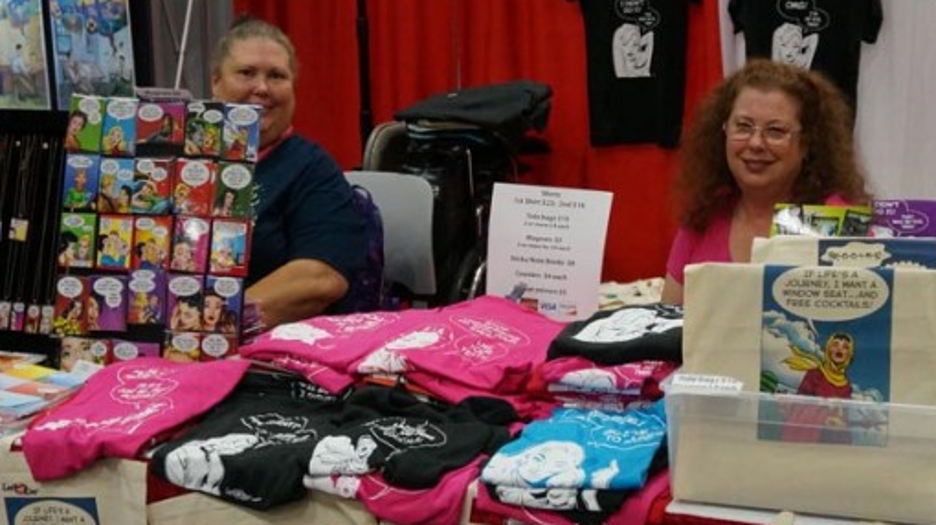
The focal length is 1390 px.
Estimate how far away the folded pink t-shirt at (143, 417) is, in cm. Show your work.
Endpoints: (44, 481), (234, 358)
Physical span ~ 34.2 cm
Apparent span = sqrt((234 - 44)**2 + (481 - 358)**2) = 226 px
Distance = focal length * physical span / apparent span = 1390 * 34.2 / 226 = 210.3 cm
